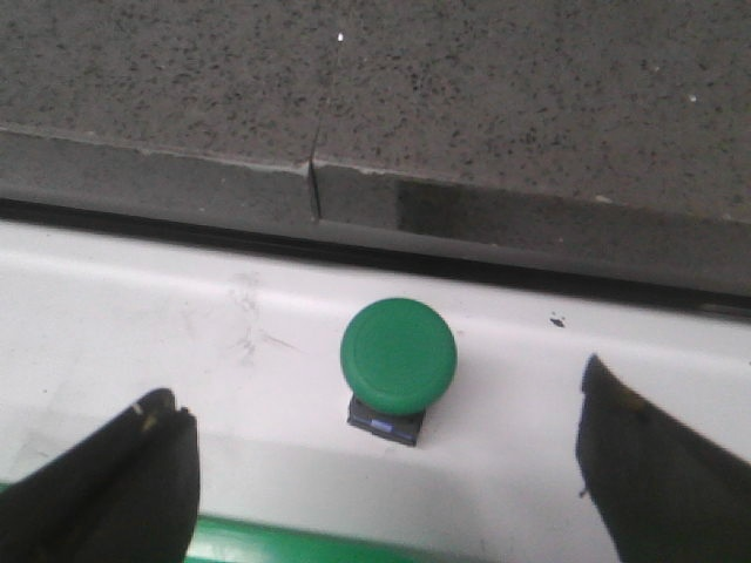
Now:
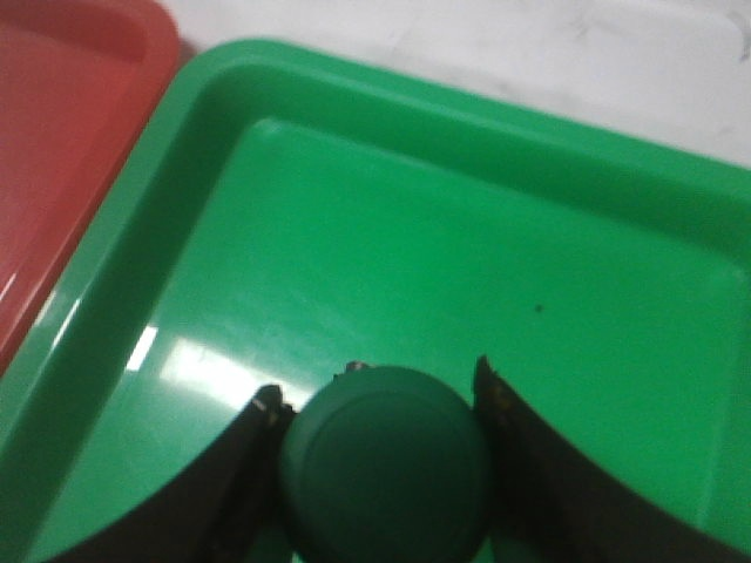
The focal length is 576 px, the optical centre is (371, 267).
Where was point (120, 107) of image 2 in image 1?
out of view
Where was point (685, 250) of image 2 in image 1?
out of view
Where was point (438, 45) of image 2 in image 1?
[91, 404]
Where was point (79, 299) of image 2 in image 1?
out of view
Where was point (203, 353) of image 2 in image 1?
out of view
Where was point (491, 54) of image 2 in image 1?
hidden
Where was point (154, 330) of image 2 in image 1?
out of view
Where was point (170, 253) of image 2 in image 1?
out of view
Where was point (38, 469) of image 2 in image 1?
out of view
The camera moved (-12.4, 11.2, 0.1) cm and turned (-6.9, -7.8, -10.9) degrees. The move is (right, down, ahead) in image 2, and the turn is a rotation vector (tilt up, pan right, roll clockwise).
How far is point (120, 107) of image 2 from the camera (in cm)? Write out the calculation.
In image 1: out of view, so can't triangulate
Depth by eye ≈ 23.2 cm
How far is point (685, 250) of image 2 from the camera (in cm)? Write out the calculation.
In image 1: out of view, so can't triangulate
Depth by eye ≈ 23.2 cm
